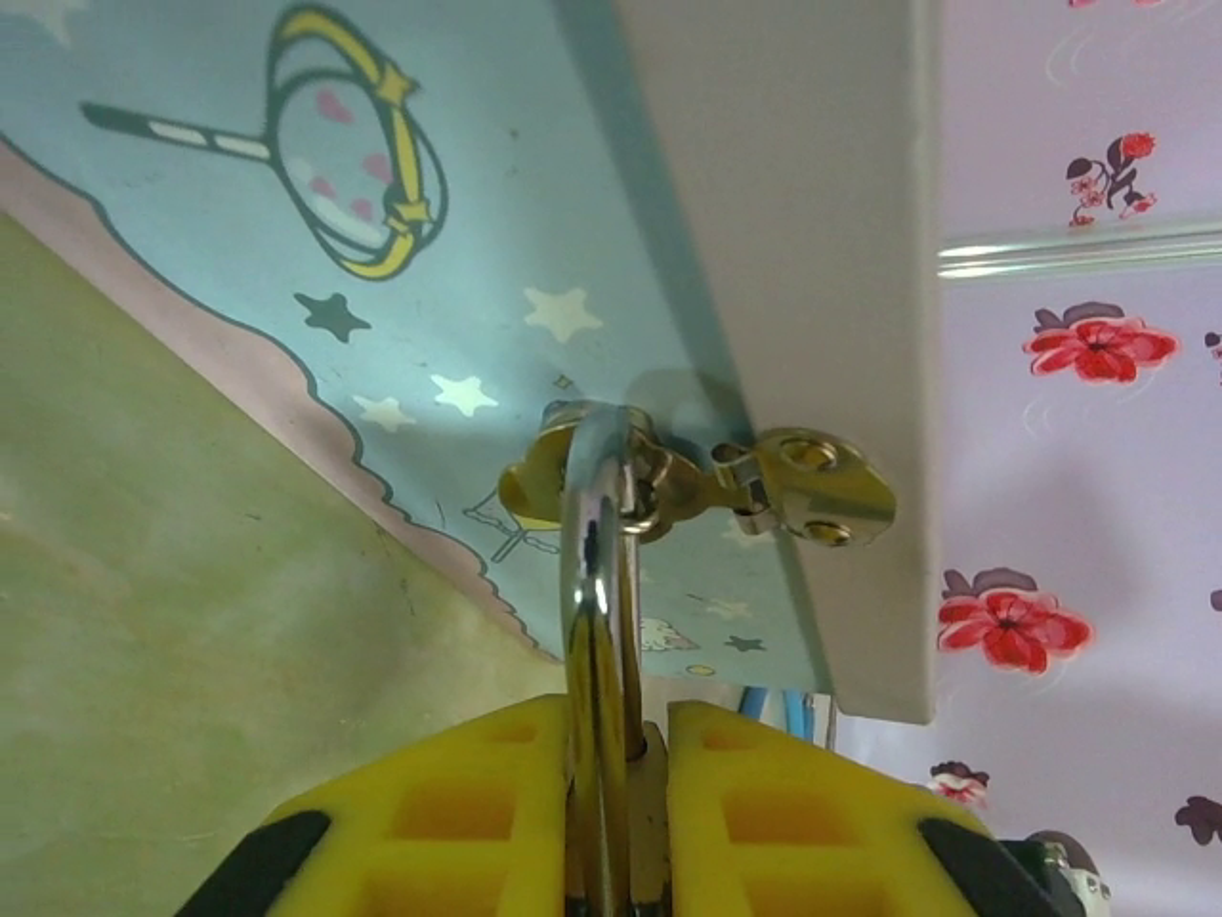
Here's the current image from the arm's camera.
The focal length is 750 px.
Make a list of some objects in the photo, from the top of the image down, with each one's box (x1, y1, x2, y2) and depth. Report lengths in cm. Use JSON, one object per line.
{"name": "blue cartoon print panel", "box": [0, 0, 829, 690], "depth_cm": 5.4}
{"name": "brass latch", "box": [498, 401, 895, 546], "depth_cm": 7.0}

